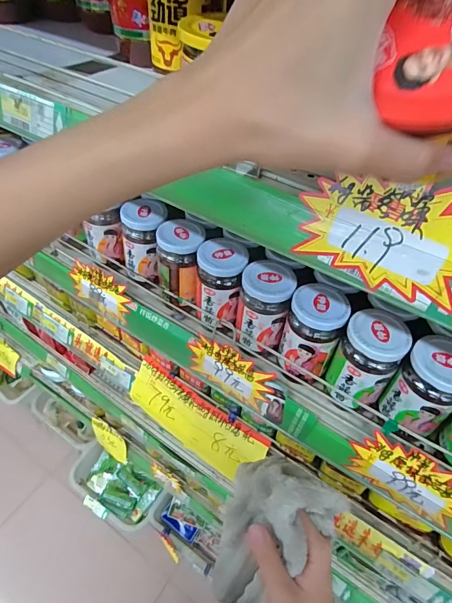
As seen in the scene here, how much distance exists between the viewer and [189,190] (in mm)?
304

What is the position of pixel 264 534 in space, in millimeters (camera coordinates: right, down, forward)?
(33, 200, 327)

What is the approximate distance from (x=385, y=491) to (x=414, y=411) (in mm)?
102

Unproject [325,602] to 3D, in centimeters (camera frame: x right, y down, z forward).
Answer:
(8.4, 25.4, 32.1)

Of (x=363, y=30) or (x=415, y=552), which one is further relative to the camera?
(x=415, y=552)

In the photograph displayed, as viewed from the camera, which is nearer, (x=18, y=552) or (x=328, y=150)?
(x=328, y=150)

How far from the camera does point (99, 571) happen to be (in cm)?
129.8

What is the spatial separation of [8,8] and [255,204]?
518 millimetres

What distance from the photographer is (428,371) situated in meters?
0.347

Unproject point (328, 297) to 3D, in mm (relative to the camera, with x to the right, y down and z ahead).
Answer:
(106, -4, 395)

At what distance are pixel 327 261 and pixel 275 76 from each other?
140mm

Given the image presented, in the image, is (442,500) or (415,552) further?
(415,552)

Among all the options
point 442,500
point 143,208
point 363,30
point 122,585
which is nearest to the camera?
point 363,30

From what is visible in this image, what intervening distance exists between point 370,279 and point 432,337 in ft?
0.524

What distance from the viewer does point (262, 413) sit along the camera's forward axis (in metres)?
0.453

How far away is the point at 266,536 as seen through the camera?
327 millimetres

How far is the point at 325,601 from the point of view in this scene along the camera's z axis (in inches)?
12.62

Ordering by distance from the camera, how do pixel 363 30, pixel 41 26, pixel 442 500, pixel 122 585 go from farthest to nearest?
1. pixel 122 585
2. pixel 41 26
3. pixel 442 500
4. pixel 363 30

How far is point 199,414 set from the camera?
0.643 metres

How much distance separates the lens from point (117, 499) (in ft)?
3.816

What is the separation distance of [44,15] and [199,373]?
0.565 m

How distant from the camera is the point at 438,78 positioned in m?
0.153

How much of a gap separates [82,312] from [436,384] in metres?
0.604
